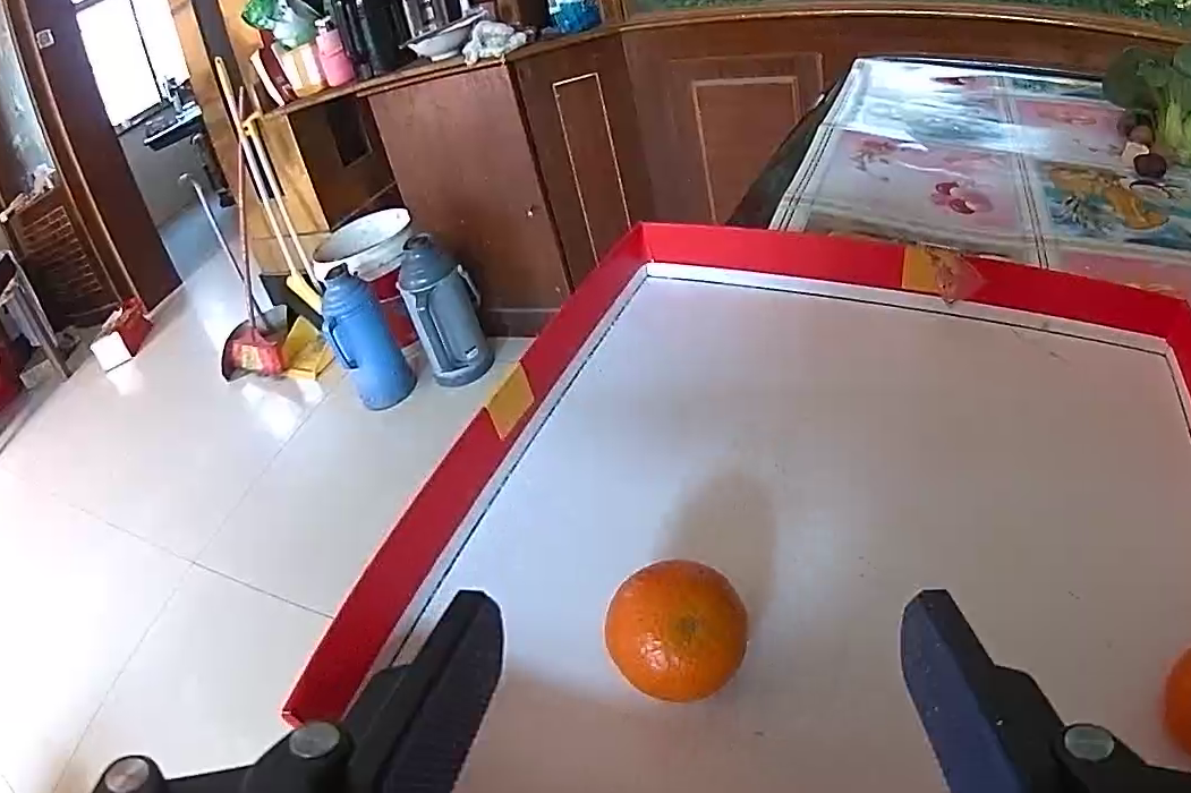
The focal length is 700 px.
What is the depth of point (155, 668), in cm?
108.0
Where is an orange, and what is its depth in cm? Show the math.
Pixel: (678, 627)
Edge pixels: (604, 630), (747, 630)
Apparent size = 747 - 604 = 143 px
Actual size ~ 3.4 cm
Depth = focal length * actual size / apparent size = 700 * 3.4 / 143 = 16.6 cm
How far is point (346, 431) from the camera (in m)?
1.571
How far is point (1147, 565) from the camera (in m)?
0.185
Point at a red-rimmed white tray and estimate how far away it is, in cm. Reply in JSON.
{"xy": [772, 407], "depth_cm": 25.4}
